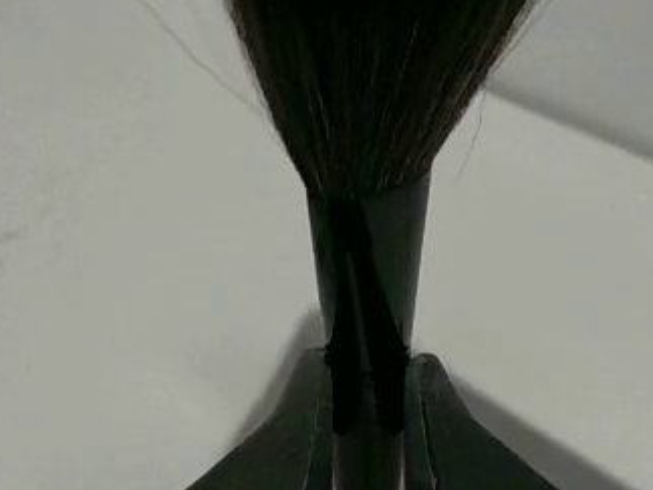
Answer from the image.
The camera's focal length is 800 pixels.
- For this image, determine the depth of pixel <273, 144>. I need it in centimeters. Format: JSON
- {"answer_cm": 42.9}
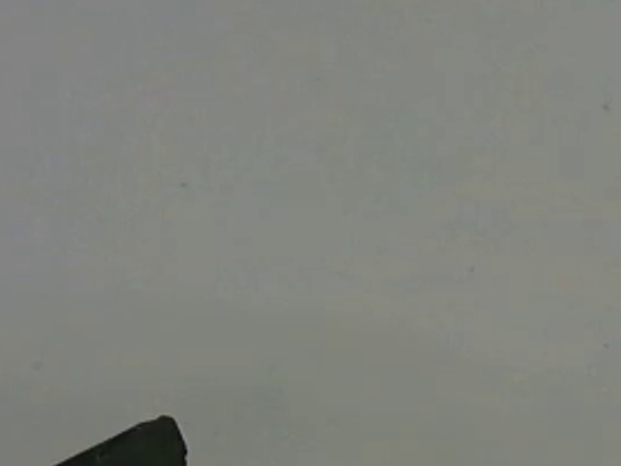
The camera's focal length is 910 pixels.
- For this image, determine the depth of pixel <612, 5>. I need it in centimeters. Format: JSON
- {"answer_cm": 34.5}
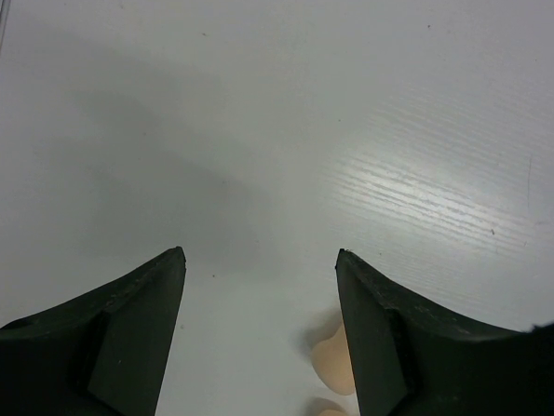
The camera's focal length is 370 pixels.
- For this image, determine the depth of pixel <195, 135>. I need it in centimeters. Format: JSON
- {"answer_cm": 24.8}
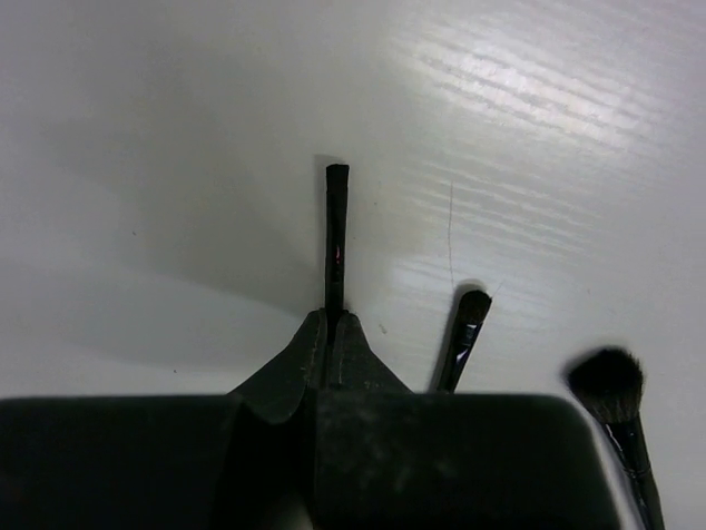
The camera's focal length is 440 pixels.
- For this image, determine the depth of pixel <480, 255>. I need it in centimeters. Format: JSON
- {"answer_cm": 14.1}
